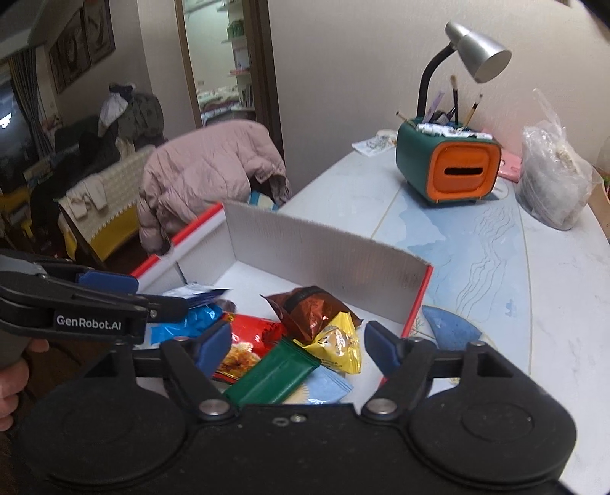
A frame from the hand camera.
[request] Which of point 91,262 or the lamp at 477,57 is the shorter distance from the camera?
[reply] lamp at 477,57
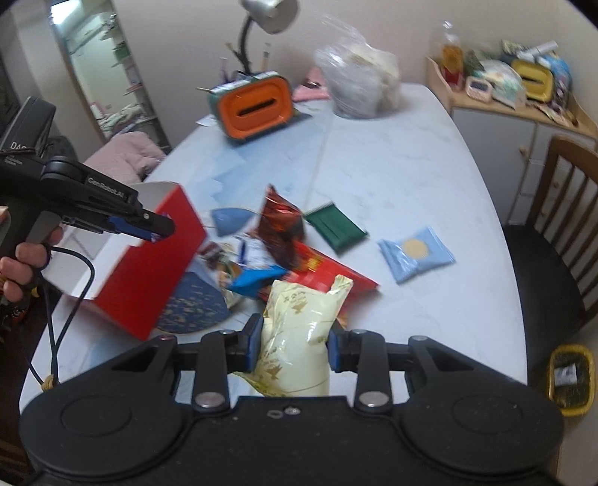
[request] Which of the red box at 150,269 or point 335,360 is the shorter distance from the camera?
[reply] point 335,360
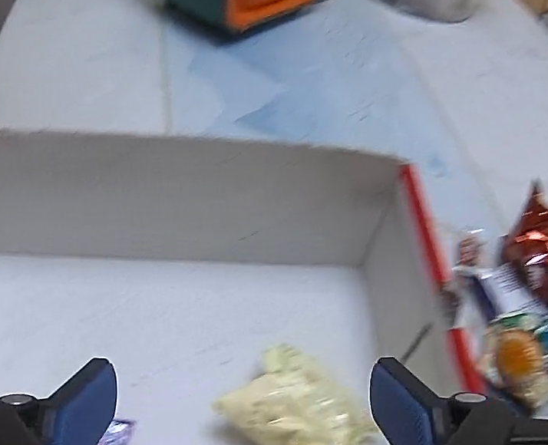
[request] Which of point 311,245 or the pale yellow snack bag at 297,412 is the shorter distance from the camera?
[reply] pale yellow snack bag at 297,412
